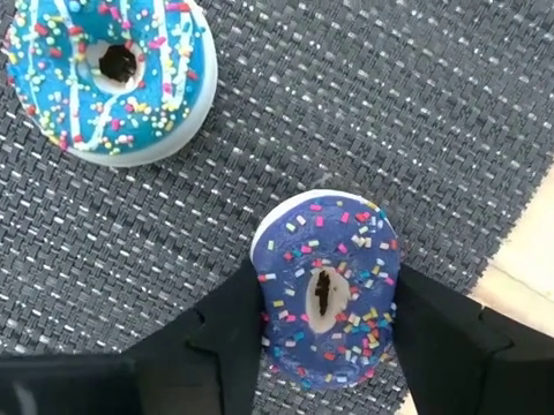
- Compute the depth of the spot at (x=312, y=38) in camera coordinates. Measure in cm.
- approx. 10.3cm
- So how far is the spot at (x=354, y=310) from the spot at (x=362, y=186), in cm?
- approx. 3.6cm
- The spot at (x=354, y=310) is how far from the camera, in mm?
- approx. 90mm
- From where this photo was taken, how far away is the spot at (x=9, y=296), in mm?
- approx. 113mm
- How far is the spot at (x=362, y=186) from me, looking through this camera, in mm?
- approx. 107mm
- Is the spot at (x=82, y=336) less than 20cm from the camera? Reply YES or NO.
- YES
